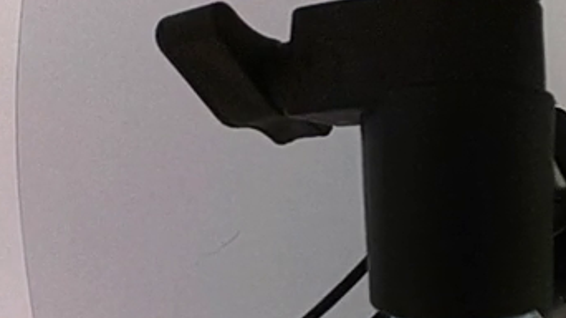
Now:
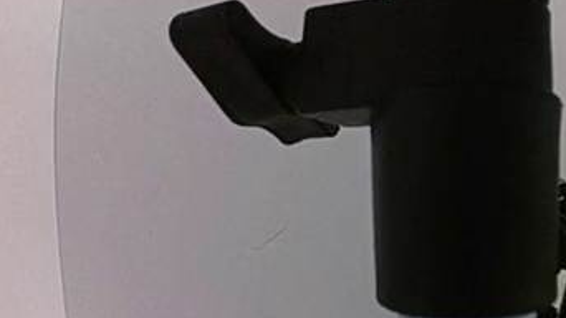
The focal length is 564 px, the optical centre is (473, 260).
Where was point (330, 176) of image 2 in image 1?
[284, 177]
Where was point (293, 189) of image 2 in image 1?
[249, 192]
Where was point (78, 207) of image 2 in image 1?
[41, 216]
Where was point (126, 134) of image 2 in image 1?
[85, 142]
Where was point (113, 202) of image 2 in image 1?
[75, 210]
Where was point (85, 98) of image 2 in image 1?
[44, 107]
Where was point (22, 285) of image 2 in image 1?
out of view
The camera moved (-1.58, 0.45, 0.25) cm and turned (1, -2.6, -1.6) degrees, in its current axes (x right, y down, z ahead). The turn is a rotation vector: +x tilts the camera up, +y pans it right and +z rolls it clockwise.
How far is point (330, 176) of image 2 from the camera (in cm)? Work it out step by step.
Match in image 1: (284, 177)
Lens distortion: too large to triangulate
Depth by eye ≈ 44.1 cm
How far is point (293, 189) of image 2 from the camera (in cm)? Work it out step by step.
Match in image 1: (249, 192)
Lens distortion: too large to triangulate
Depth by eye ≈ 44.4 cm
